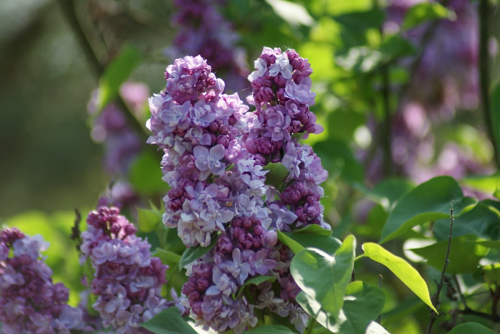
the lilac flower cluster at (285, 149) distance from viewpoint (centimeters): 53.7
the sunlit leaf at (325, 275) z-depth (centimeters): 48.3
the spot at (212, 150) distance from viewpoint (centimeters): 50.8
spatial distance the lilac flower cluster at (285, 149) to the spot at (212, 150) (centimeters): 5.5
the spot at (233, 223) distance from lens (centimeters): 51.4
